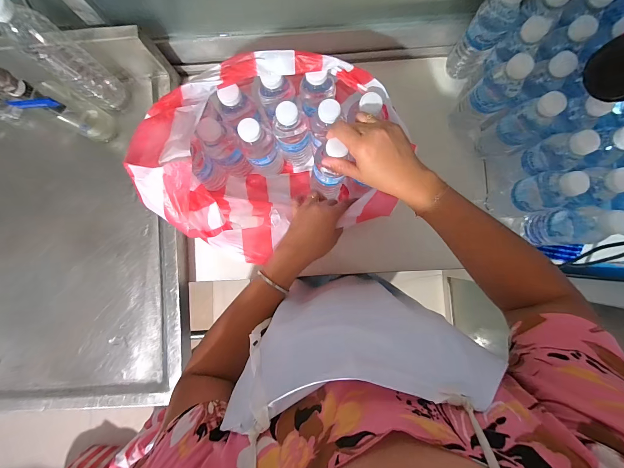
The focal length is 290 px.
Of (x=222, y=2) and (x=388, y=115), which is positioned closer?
(x=388, y=115)

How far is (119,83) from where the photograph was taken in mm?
536

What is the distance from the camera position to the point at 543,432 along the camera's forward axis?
0.192m

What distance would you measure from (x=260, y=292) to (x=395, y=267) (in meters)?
0.271

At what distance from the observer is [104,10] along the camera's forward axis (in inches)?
17.86

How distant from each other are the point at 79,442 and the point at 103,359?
133.9cm

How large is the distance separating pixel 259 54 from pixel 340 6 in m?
0.369

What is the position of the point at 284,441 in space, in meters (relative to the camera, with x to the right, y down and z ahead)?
(-0.020, 0.149, 0.205)

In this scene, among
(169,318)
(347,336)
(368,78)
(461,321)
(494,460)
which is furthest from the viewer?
(461,321)

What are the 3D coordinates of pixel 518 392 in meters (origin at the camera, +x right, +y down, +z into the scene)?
(0.171, 0.131, 0.237)

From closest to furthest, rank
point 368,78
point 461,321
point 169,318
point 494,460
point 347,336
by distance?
point 494,460
point 347,336
point 368,78
point 169,318
point 461,321

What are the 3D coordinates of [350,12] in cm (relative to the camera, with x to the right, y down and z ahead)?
(8.0, -45.8, 59.3)

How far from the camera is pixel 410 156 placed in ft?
1.175

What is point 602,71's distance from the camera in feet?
1.158

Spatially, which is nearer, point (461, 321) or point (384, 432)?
point (384, 432)

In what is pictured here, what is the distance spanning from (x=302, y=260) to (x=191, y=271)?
0.919 feet

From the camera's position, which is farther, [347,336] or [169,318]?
[169,318]

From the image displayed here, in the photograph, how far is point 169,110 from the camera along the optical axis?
36.2cm

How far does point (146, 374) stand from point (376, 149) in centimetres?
54.8

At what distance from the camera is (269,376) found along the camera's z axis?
25.0 centimetres

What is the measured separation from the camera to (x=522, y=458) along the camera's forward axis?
179 mm

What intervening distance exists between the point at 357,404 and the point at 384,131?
0.938 feet

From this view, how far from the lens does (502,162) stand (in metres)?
0.540
